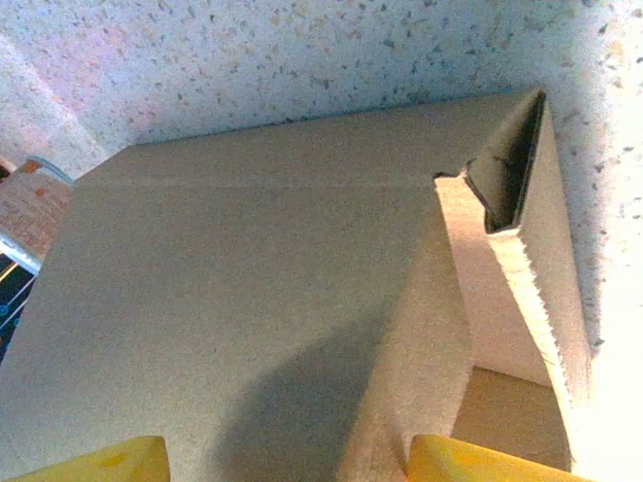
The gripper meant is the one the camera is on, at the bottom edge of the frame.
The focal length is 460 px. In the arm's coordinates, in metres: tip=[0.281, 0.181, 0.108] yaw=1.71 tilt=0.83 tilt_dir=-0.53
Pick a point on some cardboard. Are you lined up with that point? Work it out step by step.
Cardboard: pixel (248, 297)
Spot straight below the gripper: (287, 458)
Error right in the picture: about -0.029 m
Error up in the picture: about -0.002 m
Picture right, in the arm's axes = (cos(yaw), sin(yaw)) = (cos(1.71), sin(1.71)) = (-0.139, 0.990)
Picture up, in the arm's axes = (-sin(yaw), cos(yaw)) = (-0.990, -0.139)
Move = error right * picture right + error up * picture up = -0.029 * (-0.139, 0.990) + (-0.002) * (-0.990, -0.139) = (0.006, -0.028) m
Target = tip + move = (0.281, 0.181) + (0.006, -0.028) = (0.287, 0.153) m
Length of the move = sqrt(0.006^2 + (-0.028)^2) = 0.029 m
Lined up (within 0.02 m)? 0.029 >= 0.02, so no
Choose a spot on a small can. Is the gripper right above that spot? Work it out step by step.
Small can: pixel (20, 217)
Spot straight below the gripper: (287, 458)
Error right in the picture: about -0.256 m
Error up in the picture: about -0.160 m (as if seen from straight overhead; perspective puts the point's pixel above the landing spot)
Picture right, in the arm's axes = (cos(yaw), sin(yaw)) = (cos(1.71), sin(1.71)) = (-0.139, 0.990)
Picture up, in the arm's axes = (-sin(yaw), cos(yaw)) = (-0.990, -0.139)
Move = error right * picture right + error up * picture up = -0.256 * (-0.139, 0.990) + (-0.160) * (-0.990, -0.139) = (0.194, -0.231) m
Target = tip + move = (0.281, 0.181) + (0.194, -0.231) = (0.475, -0.050) m
Length of the move = sqrt(0.194^2 + (-0.231)^2) = 0.302 m
Lined up (within 0.02 m)? 0.302 >= 0.02, so no
